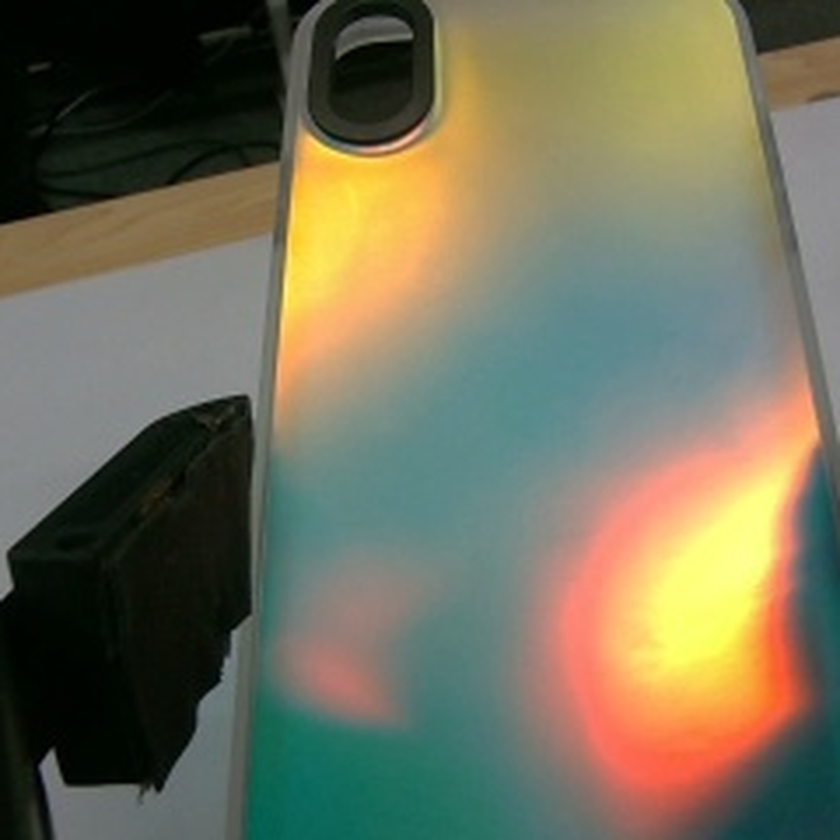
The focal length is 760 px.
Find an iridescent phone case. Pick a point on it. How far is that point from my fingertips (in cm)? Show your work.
Where the fingertips would meet: at (540, 471), depth ≈ 11.4 cm
Iridescent phone case: at (561, 656), depth ≈ 8.1 cm
Ahead = object depth - fingertip depth = 8.1 - 11.4 = -3.3 cm
Right of the fingertips ≈ 0.0 cm
Down from the fingertips ≈ 1.8 cm
Straight-line distance = sqrt(ahead^2 + right^2 + down^2) = sqrt((-3.3)^2 + 0.0^2 + 1.8^2) = 3.8 cm
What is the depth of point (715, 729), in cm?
7.9
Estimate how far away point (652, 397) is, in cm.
8.7
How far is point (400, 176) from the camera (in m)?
0.096
